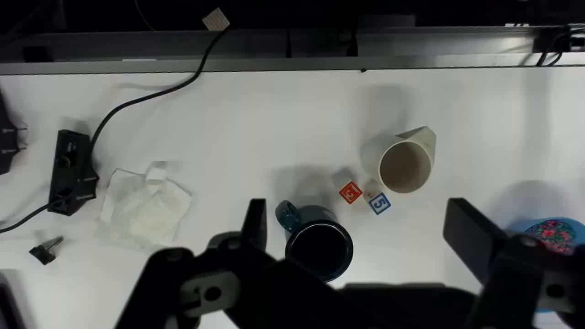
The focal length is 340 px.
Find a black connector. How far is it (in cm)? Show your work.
Location: (71, 150)
Edge pixels: (70, 215), (81, 133)
Apparent size = √((81 - 70)² + (215 - 133)²) = 83 px
Actual size ≈ 13.7 cm
Depth = focal length × actual size / apparent size = 340 × 13.7 / 83 = 56.1 cm
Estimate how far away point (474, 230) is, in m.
0.136
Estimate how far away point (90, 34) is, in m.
0.772
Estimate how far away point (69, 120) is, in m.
0.530
